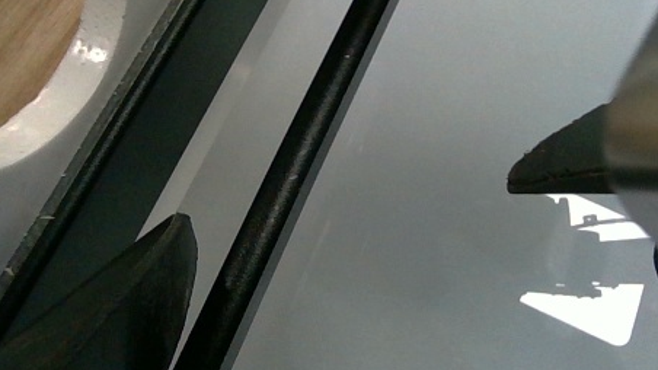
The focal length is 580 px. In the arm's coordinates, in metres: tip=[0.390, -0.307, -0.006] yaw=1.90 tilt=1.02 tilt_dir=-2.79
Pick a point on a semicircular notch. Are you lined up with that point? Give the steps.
Semicircular notch: at (90, 42)
Where the gripper would land if it went straight down: (392, 350)
Error right in the picture ≈ -0.053 m
Error up in the picture ≈ 0.023 m
Picture right, in the arm's axes = (cos(yaw), sin(yaw)) = (cos(1.90), sin(1.90)) = (-0.323, 0.946)
Picture up, in the arm's axes = (-sin(yaw), cos(yaw)) = (-0.946, -0.323)
Move = error right × picture right + error up × picture up = -0.053 × (-0.323, 0.946) + 0.023 × (-0.946, -0.323) = (-0.005, -0.058) m
New position = tip + move = (0.390, -0.307) + (-0.005, -0.058) = (0.385, -0.365) m
Length of the move = √((-0.005)² + (-0.058)²) = 0.058 m
Lined up (within 0.02 m)? 0.058 ≥ 0.02, so no
